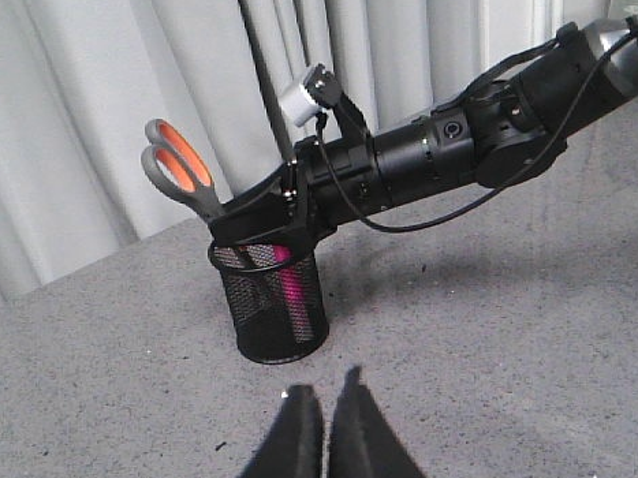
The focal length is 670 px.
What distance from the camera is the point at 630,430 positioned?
1.468 feet

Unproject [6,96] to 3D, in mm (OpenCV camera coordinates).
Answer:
(-291, -133, 637)

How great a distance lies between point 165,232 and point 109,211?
67 millimetres

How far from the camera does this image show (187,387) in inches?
21.70

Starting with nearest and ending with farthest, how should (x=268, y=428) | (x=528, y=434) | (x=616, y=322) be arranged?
(x=528, y=434), (x=268, y=428), (x=616, y=322)

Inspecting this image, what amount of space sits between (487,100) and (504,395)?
21.3cm

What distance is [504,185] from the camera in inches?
18.23

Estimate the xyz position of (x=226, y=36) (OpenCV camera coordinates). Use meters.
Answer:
(-0.110, -0.239, 0.800)

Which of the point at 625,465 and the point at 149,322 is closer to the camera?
the point at 625,465

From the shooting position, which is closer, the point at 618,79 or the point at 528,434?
the point at 618,79

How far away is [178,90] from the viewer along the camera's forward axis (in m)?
0.75

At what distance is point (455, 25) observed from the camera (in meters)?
1.02

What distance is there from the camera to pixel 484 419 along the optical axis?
0.48m

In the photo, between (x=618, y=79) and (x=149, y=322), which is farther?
(x=149, y=322)

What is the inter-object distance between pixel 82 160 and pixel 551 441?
537 mm

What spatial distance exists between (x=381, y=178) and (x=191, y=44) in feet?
1.32

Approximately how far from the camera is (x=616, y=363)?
1.652 ft

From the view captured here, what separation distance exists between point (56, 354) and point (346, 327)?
26.4cm

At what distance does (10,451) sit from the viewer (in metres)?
0.52

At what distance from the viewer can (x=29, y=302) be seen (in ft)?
2.30

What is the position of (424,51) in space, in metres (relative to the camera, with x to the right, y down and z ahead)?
(0.154, -0.275, 0.989)

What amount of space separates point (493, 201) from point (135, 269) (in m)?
0.40

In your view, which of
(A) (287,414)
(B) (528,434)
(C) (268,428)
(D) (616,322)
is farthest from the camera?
(D) (616,322)
